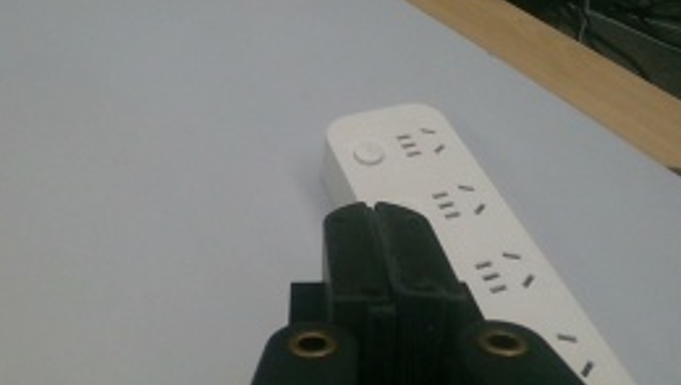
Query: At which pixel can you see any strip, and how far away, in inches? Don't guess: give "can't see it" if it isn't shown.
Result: [467, 226], 10.2 inches
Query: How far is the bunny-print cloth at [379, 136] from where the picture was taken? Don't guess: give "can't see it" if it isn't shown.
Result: can't see it
